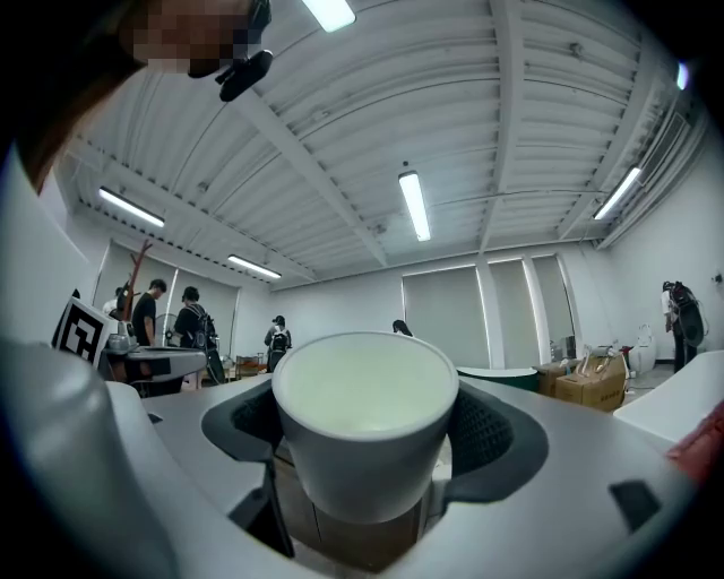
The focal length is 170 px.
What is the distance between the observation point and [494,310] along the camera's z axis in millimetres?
2923

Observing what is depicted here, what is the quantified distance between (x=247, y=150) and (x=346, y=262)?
10.103 ft

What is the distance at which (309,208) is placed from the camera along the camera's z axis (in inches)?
94.16

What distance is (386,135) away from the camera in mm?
1382

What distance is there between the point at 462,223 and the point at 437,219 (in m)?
0.494

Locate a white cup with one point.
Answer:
(364, 420)

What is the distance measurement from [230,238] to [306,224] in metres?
1.604

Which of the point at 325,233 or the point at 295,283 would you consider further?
the point at 295,283

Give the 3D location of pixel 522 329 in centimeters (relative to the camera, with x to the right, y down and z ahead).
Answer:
(310.1, 77.3, 265.2)

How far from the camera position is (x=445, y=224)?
9.049ft

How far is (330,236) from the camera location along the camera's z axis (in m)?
3.130

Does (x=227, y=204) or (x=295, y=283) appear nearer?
(x=227, y=204)

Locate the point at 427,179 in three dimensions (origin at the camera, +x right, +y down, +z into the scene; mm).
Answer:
(787, -1425, 1897)

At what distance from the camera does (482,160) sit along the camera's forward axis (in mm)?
1508

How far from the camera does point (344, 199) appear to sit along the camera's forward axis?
7.207 ft

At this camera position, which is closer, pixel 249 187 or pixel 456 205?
pixel 249 187

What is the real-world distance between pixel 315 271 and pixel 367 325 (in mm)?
2074

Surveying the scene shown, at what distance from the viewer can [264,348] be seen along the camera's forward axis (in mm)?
5016
